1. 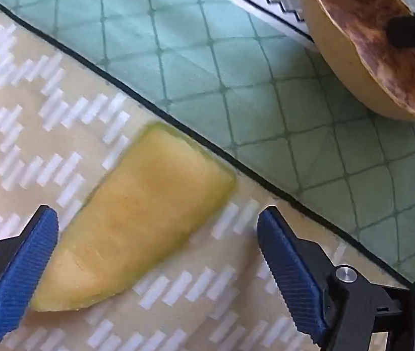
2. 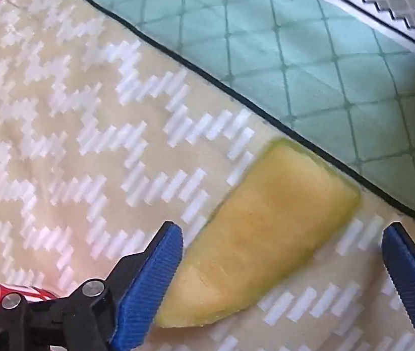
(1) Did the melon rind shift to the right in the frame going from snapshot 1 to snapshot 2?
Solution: yes
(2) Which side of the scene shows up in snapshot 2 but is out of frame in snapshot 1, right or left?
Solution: left
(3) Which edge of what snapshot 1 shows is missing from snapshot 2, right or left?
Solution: right
